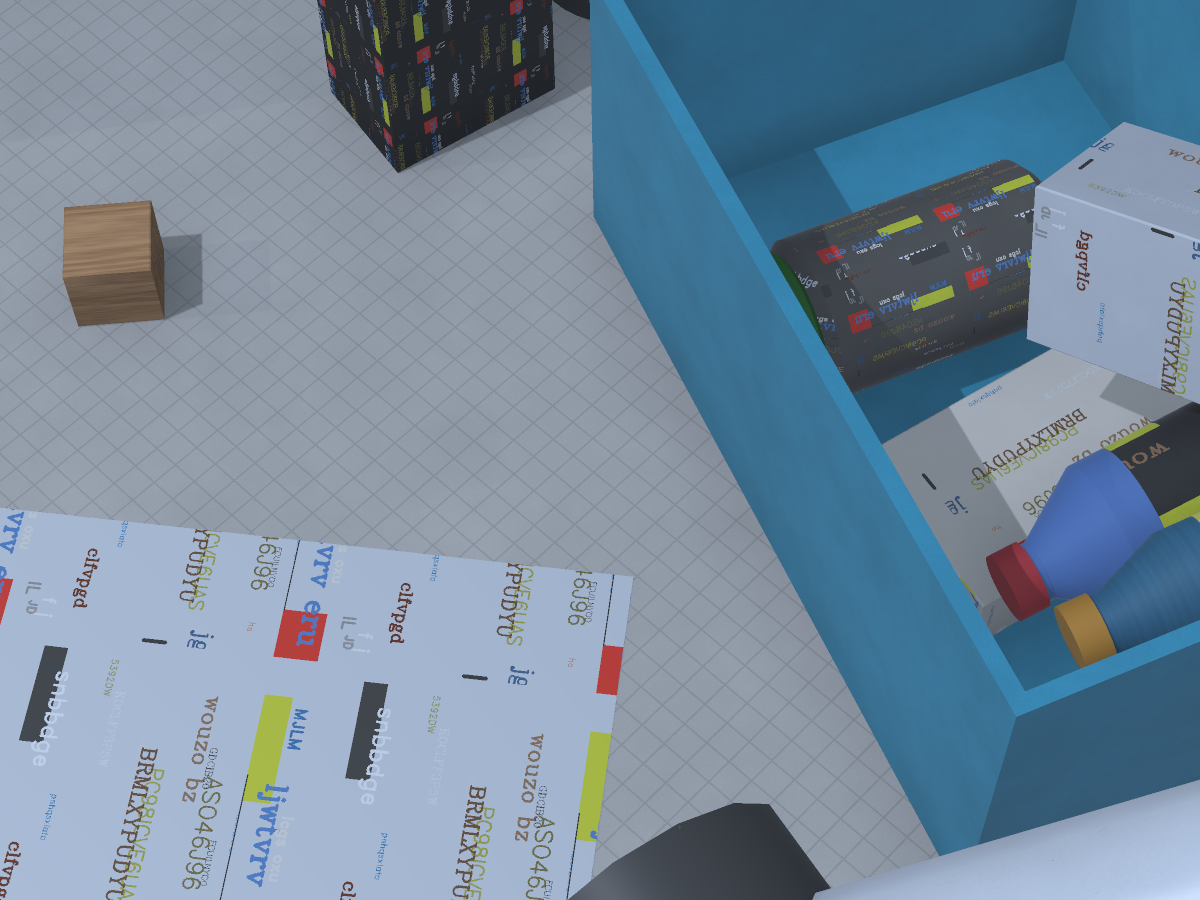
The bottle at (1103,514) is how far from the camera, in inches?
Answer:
roughly 40.1 inches
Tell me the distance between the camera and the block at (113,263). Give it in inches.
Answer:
roughly 45.7 inches
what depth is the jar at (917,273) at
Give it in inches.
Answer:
roughly 43.8 inches
